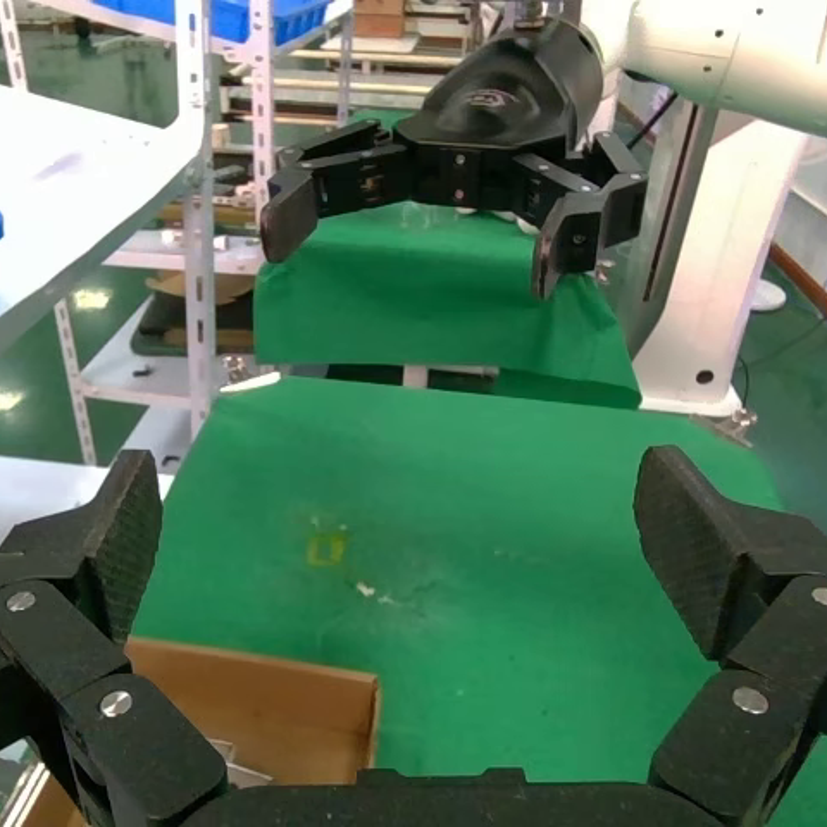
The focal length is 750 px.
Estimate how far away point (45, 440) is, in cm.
216.0
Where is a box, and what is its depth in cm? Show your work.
Pixel: (295, 710)
Edge pixels: (240, 763), (258, 656)
Size in pixels = sqrt((258 - 240)^2 + (763 - 656)^2) = 109 px
Physical size ≈ 7.0 cm
Depth = focal length * physical size / size in pixels = 750 * 7.0 / 109 = 48.2 cm
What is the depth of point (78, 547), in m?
0.120
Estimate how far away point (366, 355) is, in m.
1.408
